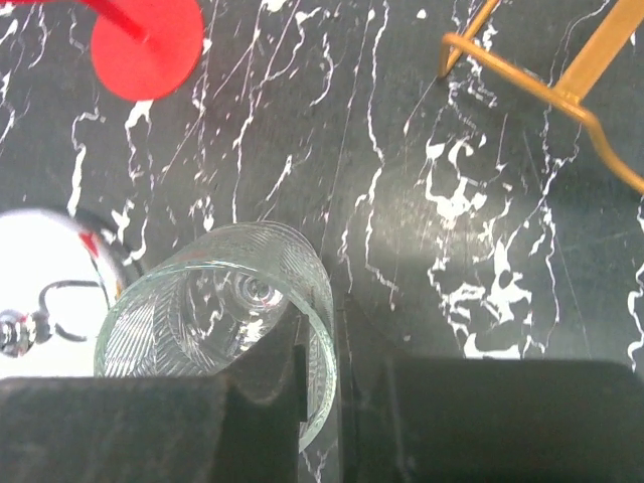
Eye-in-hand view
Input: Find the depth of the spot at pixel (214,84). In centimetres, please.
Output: about 25.4 cm
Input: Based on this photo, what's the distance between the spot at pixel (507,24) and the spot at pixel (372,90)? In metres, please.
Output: about 0.075 m
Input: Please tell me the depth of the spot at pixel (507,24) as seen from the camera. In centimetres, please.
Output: about 22.1 cm
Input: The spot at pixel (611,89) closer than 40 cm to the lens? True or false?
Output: true
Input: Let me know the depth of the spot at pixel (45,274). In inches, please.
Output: about 10.7 in
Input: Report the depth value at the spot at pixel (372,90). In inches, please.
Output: about 9.2 in
